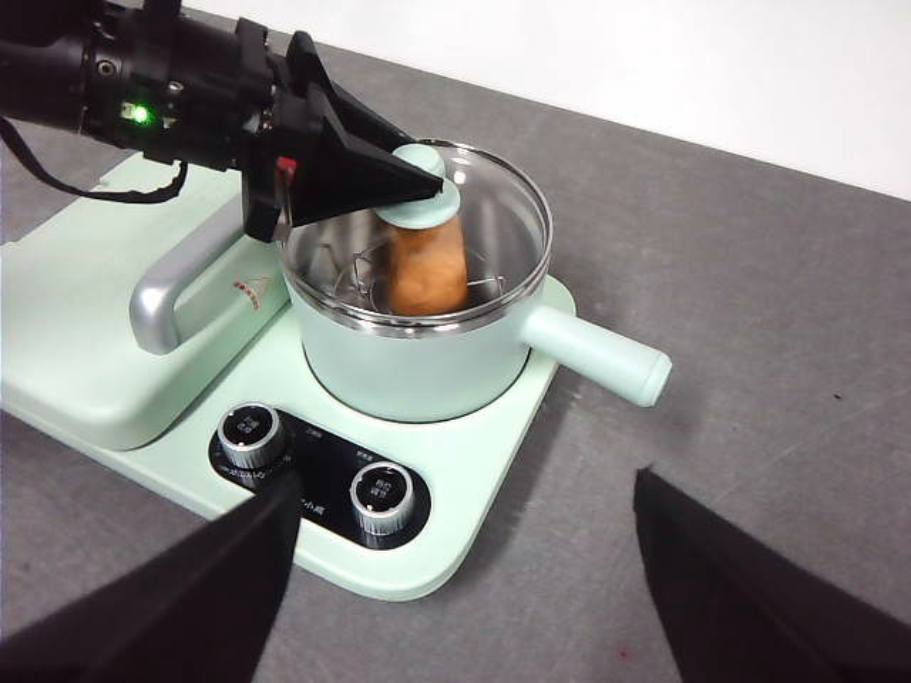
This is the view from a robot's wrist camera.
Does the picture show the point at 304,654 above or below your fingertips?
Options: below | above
below
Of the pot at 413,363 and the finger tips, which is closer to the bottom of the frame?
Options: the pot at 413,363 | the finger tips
the finger tips
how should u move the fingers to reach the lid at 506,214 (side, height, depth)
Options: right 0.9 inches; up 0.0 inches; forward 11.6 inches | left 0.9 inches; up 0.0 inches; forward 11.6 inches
right 0.9 inches; up 0.0 inches; forward 11.6 inches
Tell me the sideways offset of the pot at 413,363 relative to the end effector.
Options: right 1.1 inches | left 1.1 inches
left 1.1 inches
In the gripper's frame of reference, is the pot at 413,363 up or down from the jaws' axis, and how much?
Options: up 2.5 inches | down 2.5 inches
down 2.5 inches
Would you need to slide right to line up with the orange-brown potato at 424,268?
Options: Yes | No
No
